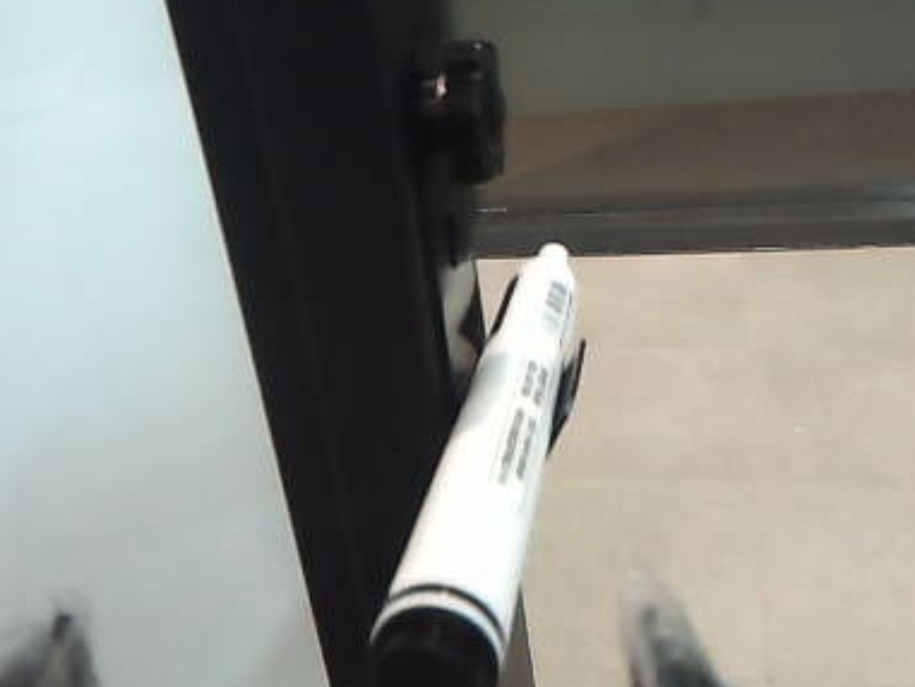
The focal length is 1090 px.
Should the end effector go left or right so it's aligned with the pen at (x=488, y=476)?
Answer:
Right
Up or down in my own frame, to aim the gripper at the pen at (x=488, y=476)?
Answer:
Down
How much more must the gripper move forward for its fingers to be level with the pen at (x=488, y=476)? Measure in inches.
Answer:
1.8 in
